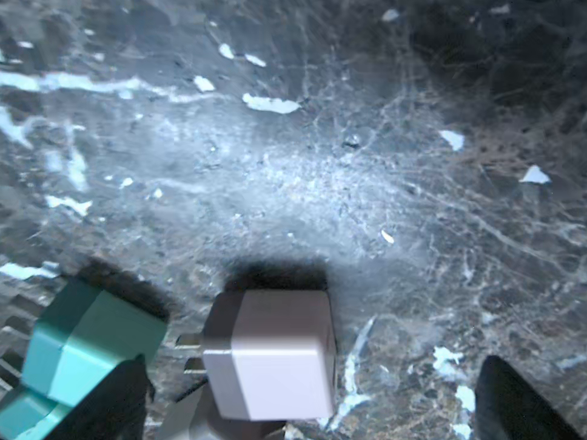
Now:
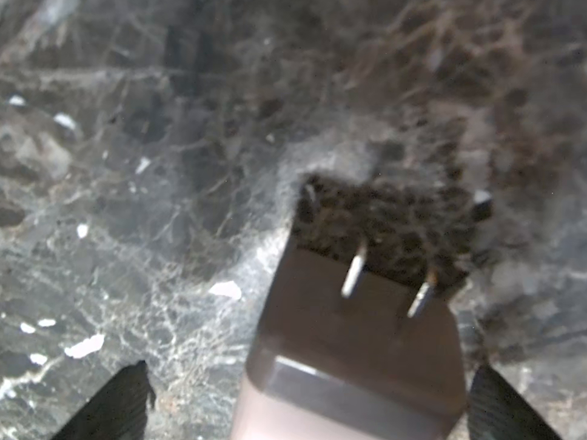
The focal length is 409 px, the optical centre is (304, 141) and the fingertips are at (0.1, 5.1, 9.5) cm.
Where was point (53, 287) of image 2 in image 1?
[302, 38]
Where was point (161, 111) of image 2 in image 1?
out of view
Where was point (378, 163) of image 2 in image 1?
out of view
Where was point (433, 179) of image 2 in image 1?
out of view
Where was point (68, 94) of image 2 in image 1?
out of view
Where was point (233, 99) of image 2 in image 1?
out of view
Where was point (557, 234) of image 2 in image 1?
out of view
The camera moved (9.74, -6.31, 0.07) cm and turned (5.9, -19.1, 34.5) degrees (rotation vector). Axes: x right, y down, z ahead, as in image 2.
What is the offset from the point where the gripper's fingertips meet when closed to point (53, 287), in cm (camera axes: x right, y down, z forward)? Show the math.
In image 1: (302, 38)
Lens distortion: small
Without the rotation = (302, 38) rotated by (-5.9, 19.1, -34.5) degrees = (386, 56)
Shift in x = 386 − 53 = 333 px
Pixels from centre = 386 − 304 = 82 px
Depth = (focal length × move right − pixels from centre × move ahead) / shift = (409 × 9.74 − 82 × 0.07) / 333 = (3983.66 − 5.74) / 333 = 3977.92 / 333 = 11.9 cm
Right of the camera ≈ -7.3 cm
Down from the camera ≈ 4.0 cm
Offset = (right, down, depth) − fingertips = (-7.3, 4.0, 11.9) − (0.1, 5.1, 9.5) = (-7.4, -1.1, 2.4) cm
If I closed now, would that point be between the fingertips? no
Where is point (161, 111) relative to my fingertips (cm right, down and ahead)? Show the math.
In image 1: out of view, so can't triangulate
Depth ≈ 8.8 cm
Right of the camera = (x − centre x) × depth / focal length = (161 − 304) × 8.8 / 409 = -3.1 cm
Down from the camera = (y − centre y) × depth / focal length = (111 − 141) × 8.8 / 409 = -0.6 cm
Offset = (right, down, depth) − fingertips = (-3.1, -0.6, 8.8) − (0.1, 5.1, 9.5) = (-3.2, -5.7, -0.7) cm
If I closed now, would that point be between the fingertips? no
